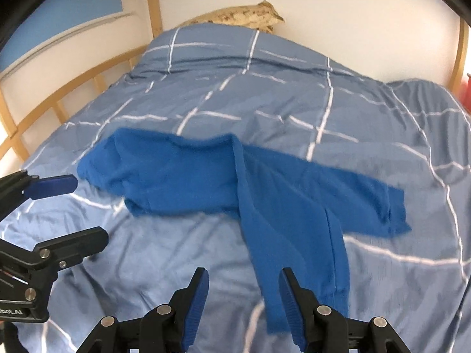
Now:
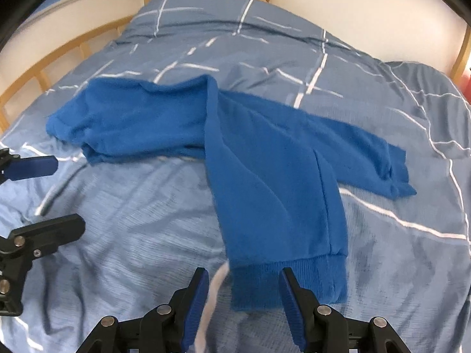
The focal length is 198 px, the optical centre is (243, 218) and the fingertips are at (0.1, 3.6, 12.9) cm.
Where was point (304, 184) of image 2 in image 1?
[317, 238]
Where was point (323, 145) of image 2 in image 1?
[332, 198]
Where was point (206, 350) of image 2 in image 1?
out of view
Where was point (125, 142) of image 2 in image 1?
[167, 200]
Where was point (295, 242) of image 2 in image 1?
[310, 285]
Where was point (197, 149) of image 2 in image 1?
[232, 210]
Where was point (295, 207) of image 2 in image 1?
[310, 257]
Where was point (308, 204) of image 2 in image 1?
[320, 254]
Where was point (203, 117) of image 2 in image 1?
[233, 179]
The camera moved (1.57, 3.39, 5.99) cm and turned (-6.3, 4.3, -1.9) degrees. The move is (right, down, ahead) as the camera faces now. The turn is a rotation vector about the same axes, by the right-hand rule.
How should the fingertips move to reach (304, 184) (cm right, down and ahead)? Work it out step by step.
Match in image 1: (317, 238)
Lens distortion: too large to triangulate
Depth by eye ~ 17.4 cm
Right of the camera ~ 5.7 cm
Down from the camera ~ -3.1 cm
From the fingertips = (right, down, depth) - fingertips = (5.7, -3.1, 17.4) - (0.1, 3.6, 12.9) = (5.6, -6.7, 4.5) cm
Between the fingers? no
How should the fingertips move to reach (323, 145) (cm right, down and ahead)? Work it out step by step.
Match in image 1: (332, 198)
Lens distortion: too large to triangulate
Depth by eye ~ 21.7 cm
Right of the camera ~ 9.9 cm
Down from the camera ~ -8.9 cm
From the fingertips = (right, down, depth) - fingertips = (9.9, -8.9, 21.7) - (0.1, 3.6, 12.9) = (9.8, -12.5, 8.8) cm
Between the fingers? no
